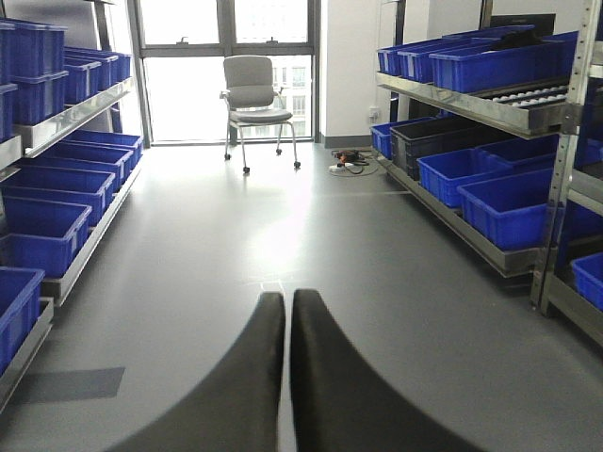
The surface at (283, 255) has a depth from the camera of 7.5 feet.
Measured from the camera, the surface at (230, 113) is 12.5 feet away.
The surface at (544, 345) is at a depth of 5.2 feet.
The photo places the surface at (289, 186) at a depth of 10.8 feet.
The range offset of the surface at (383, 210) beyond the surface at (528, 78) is 2.7 feet.
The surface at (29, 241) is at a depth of 5.2 feet.
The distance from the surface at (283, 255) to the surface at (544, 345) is 3.8 feet.
